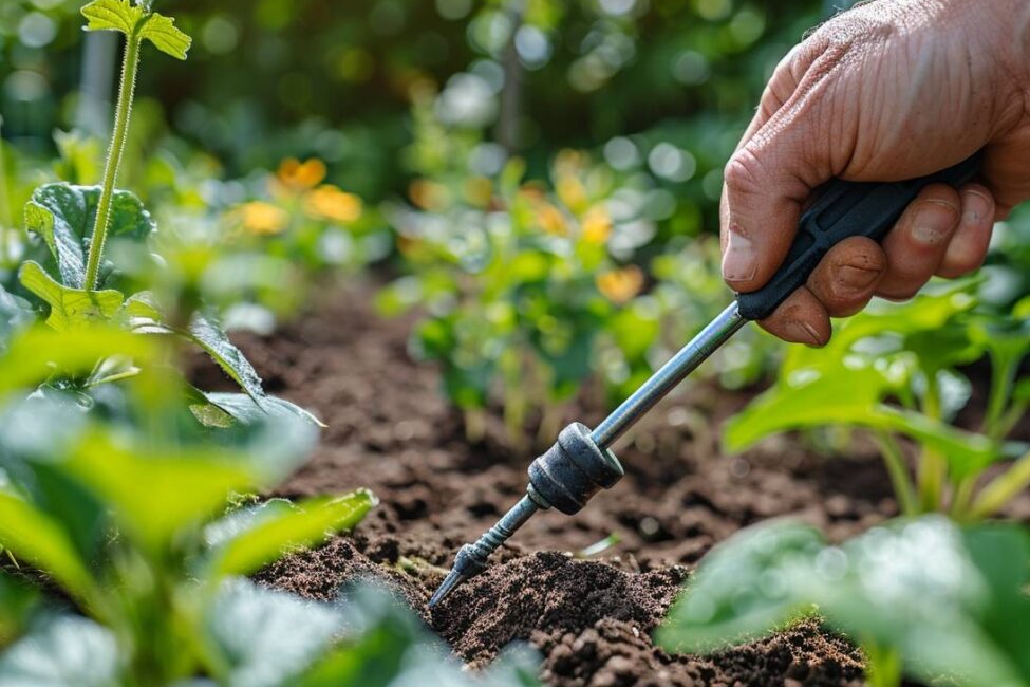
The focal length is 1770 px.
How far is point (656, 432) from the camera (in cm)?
83.0
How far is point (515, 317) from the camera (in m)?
0.766
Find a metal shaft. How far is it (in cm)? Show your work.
Location: (601, 438)
Edges: (429, 602), (737, 311)
Span in pixels = √((737 − 429)² + (602 − 311)²) = 424 px
Real span ≈ 13.7 cm
Distance = focal length × real span ÷ span in pixels = 1770 × 13.7 ÷ 424 = 57.2 cm
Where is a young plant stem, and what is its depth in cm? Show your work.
Location: (112, 160)
Edges: (89, 289), (134, 33)
Span in pixels = √((134 − 89)² + (289 − 33)²) = 260 px
Real span ≈ 7.4 cm
Distance = focal length × real span ÷ span in pixels = 1770 × 7.4 ÷ 260 = 50.4 cm
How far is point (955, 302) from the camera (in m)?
0.657
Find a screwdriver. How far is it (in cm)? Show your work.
Location: (592, 450)
Edges: (429, 602), (980, 153)
Span in pixels = √((980 − 429)² + (602 − 153)²) = 711 px
Real span ≈ 23.2 cm
Distance = focal length × real span ÷ span in pixels = 1770 × 23.2 ÷ 711 = 57.8 cm
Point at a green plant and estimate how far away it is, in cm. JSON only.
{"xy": [933, 392], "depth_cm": 70.2}
